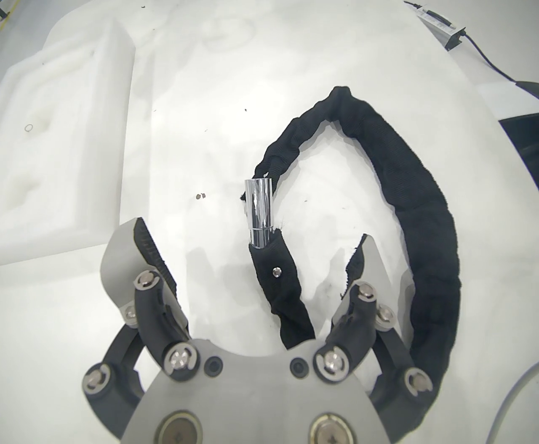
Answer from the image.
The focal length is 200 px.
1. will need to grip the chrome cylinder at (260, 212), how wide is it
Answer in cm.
Close to 1.8 centimeters.
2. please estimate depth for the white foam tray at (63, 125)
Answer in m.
Around 0.202 meters.
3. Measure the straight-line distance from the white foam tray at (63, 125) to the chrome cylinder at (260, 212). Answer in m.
It's about 0.242 meters.
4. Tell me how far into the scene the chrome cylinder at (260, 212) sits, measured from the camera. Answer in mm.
About 138 millimeters.
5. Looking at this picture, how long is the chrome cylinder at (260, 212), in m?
Around 0.048 meters, longest side.
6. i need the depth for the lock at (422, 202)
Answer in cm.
13.4 centimeters, roughly.
